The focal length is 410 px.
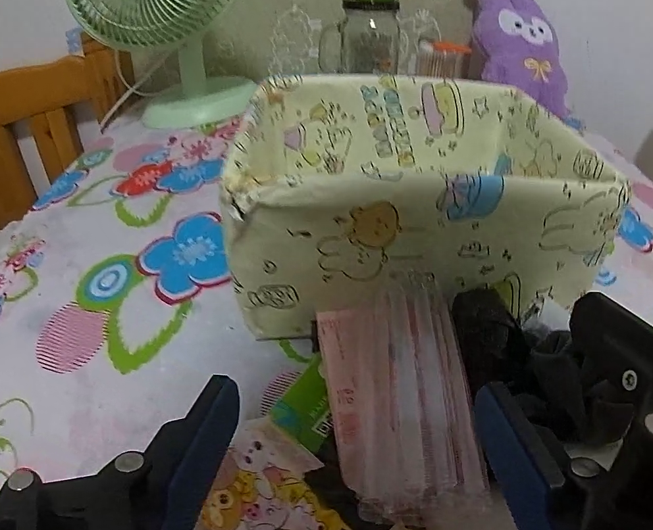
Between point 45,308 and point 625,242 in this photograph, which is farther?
point 625,242

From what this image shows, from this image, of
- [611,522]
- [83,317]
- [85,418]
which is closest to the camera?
[611,522]

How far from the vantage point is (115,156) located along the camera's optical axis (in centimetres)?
41.4

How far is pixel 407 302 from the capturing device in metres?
0.18

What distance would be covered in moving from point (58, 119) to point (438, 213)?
0.71 meters

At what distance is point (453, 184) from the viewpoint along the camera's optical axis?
149 millimetres

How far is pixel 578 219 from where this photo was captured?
162 millimetres

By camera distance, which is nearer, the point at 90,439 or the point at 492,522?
the point at 492,522

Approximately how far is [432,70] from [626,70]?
43.4 cm

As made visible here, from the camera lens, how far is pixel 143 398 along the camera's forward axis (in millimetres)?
188

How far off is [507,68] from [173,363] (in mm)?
527

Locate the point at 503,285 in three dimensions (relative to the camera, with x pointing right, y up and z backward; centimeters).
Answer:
(8.9, -1.0, -19.2)

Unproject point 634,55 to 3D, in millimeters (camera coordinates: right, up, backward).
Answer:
(578, 412, -530)

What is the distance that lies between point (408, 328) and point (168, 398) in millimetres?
125

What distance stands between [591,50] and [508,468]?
2.513 ft

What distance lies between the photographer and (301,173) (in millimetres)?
302

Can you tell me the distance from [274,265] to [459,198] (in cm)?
8.1

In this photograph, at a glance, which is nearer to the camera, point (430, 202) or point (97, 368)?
point (430, 202)

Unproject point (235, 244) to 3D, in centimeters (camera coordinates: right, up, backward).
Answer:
(-3.7, 0.8, -16.5)

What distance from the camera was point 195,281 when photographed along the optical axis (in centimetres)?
25.3

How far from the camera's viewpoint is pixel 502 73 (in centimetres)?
47.1

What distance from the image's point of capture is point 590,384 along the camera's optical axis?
5.28 inches

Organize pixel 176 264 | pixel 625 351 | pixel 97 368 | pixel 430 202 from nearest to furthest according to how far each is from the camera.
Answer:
1. pixel 625 351
2. pixel 430 202
3. pixel 97 368
4. pixel 176 264
